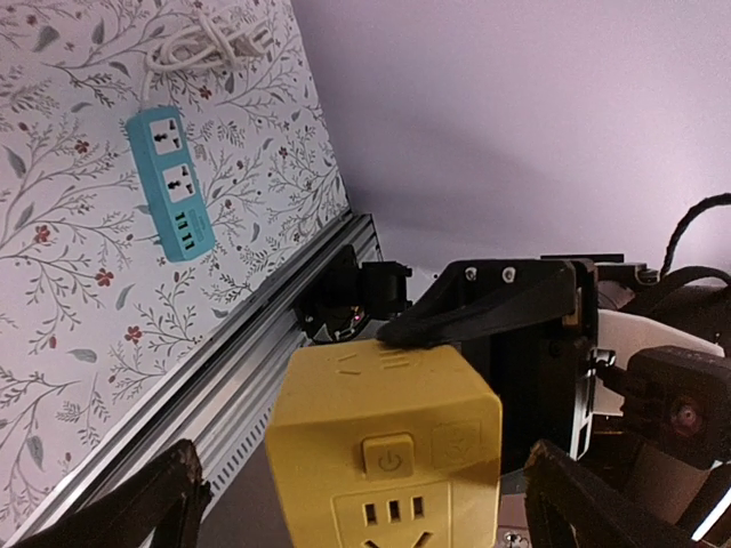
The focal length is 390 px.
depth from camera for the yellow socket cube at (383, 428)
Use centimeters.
8.6 centimeters.
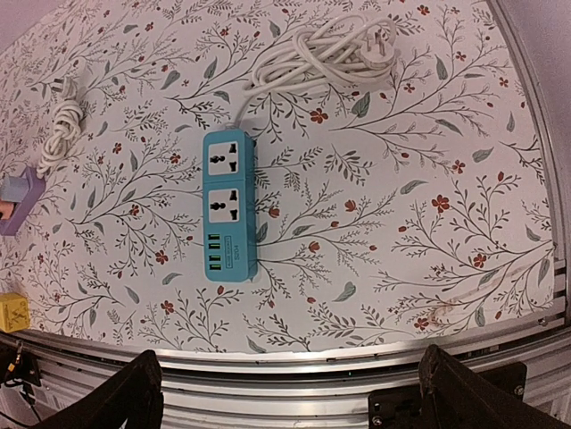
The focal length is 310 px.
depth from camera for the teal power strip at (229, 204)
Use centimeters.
30.6 centimeters.
